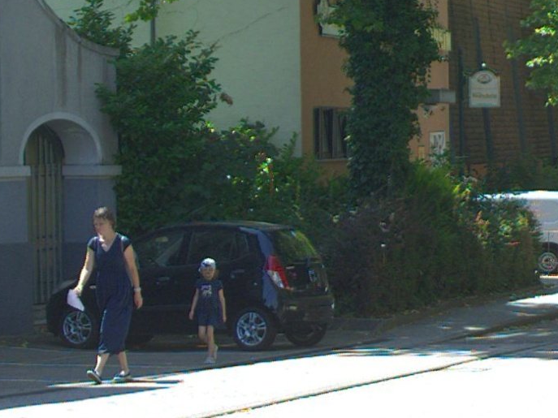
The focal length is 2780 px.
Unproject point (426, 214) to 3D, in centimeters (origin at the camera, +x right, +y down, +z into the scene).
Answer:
(206, 8, 3866)

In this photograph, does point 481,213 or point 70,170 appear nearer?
point 70,170

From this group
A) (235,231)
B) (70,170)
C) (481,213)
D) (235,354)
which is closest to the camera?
(235,354)

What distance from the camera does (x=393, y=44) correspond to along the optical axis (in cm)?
4023

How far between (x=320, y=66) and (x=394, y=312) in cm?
1050

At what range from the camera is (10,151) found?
3545 centimetres

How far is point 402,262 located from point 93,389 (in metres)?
11.1

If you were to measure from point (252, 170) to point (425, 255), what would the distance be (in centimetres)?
268

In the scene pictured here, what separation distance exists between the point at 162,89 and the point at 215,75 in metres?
1.46

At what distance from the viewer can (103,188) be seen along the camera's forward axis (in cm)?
3786

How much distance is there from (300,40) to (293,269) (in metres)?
13.8

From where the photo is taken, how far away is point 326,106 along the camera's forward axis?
46447 mm

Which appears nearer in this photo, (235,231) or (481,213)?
(235,231)

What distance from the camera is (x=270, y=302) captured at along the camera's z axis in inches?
1315

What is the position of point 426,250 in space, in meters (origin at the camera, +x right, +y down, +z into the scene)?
(2.03, 0.56, 38.15)

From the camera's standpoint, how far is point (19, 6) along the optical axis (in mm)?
35550

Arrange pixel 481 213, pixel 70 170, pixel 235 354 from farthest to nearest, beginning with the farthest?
pixel 481 213, pixel 70 170, pixel 235 354

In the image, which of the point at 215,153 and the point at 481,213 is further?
the point at 481,213

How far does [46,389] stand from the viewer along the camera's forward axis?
2625 centimetres

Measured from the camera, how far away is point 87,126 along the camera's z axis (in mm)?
37670

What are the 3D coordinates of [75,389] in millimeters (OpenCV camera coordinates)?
(-1912, 1690, 26273)

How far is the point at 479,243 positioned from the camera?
4155 centimetres

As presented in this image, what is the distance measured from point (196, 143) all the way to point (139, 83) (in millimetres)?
1138
